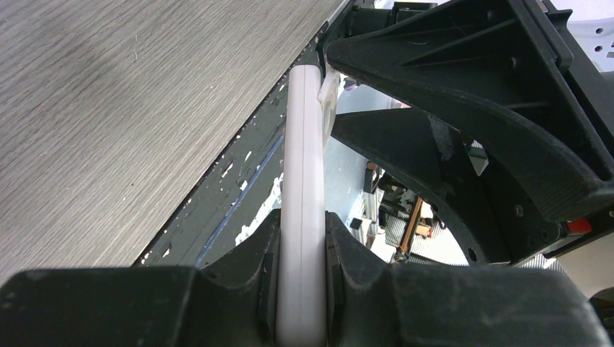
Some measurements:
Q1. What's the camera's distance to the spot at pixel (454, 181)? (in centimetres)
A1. 16.8 centimetres

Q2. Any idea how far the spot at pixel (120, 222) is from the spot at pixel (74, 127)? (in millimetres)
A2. 76 millimetres

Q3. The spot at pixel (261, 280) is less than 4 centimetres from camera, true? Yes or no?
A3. No

